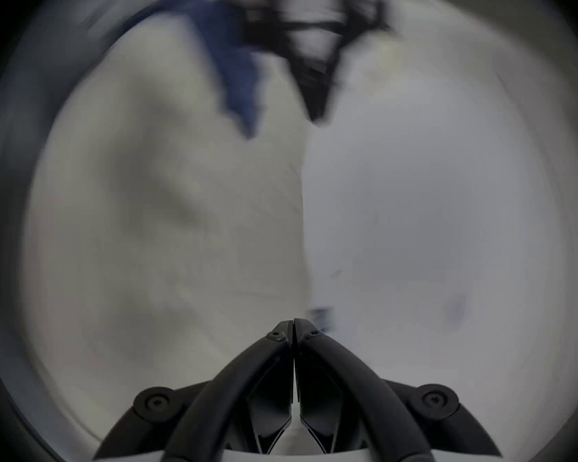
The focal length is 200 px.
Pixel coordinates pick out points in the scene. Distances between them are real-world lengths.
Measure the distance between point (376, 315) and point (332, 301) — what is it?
0.970 feet

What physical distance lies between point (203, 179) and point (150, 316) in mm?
290

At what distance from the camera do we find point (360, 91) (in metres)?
1.32

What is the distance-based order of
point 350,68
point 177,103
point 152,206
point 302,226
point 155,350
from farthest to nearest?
point 350,68 → point 302,226 → point 177,103 → point 152,206 → point 155,350

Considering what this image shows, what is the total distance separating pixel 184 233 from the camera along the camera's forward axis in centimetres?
33.0

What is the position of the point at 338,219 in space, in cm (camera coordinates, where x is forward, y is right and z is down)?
(122.6, 31.2, -7.7)

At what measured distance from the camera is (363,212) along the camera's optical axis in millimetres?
1178

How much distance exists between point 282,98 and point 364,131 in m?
0.63

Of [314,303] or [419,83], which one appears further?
[419,83]

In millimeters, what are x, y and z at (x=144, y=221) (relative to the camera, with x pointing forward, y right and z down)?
(254, -227, -17)

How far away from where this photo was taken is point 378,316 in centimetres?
105.3

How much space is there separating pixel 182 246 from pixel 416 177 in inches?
52.36

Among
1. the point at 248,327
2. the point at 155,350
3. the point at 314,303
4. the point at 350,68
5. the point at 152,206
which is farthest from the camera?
the point at 350,68

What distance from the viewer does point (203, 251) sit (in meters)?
0.37

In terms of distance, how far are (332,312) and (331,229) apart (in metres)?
0.54

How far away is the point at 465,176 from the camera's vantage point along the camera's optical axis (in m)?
0.94

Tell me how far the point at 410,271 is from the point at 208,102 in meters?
1.26

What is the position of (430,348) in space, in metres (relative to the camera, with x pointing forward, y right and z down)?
(0.879, 0.898, 0.746)

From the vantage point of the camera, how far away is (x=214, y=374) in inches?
11.35

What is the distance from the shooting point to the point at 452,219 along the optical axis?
95.7 cm

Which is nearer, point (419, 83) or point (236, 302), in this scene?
point (236, 302)

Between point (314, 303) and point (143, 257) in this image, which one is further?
point (314, 303)

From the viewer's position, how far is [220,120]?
455 mm
